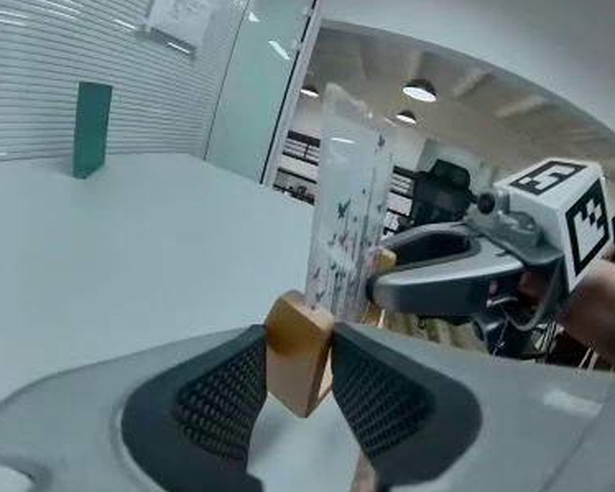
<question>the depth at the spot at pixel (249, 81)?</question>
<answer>Approximately 55.7 inches.</answer>
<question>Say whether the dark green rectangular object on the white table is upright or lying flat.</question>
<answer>It is standing upright.</answer>
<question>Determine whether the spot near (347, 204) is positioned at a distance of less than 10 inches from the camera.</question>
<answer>Yes.</answer>
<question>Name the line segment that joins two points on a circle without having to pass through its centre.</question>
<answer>A chord</answer>
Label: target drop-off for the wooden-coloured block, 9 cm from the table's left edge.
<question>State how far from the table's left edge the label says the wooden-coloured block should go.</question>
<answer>The label says it should go 9 cm from the table's left edge.</answer>
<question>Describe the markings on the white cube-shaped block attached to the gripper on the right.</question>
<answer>It has black-and-white square marker patterns on its faces.</answer>
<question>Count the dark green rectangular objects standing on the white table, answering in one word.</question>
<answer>One</answer>
